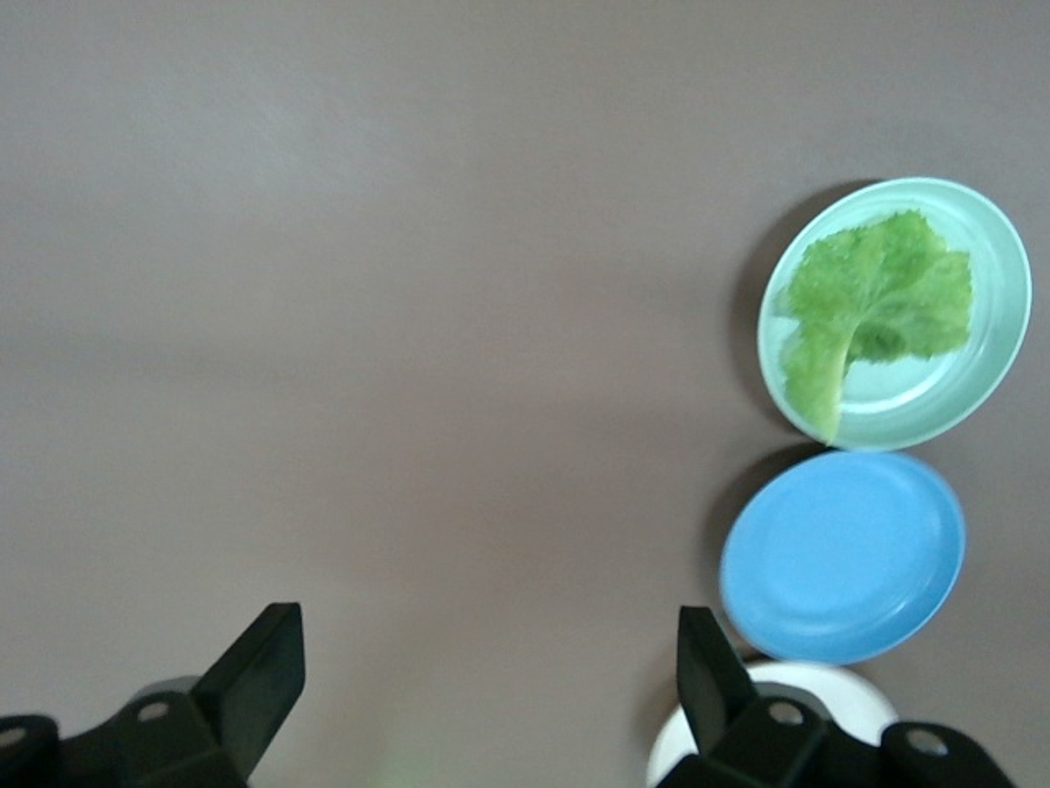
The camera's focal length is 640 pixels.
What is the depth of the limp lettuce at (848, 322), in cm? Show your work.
Physical size ≈ 14.1 cm
Edge pixels: (783, 371), (948, 249)
Size in pixels = √((948 - 783)² + (371 - 249)²) = 205 px
Distance = focal length · physical size / size in pixels = 640 · 14.1 / 205 = 44.0 cm
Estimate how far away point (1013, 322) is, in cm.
46.3
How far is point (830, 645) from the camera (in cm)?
55.3
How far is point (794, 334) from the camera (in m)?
0.472
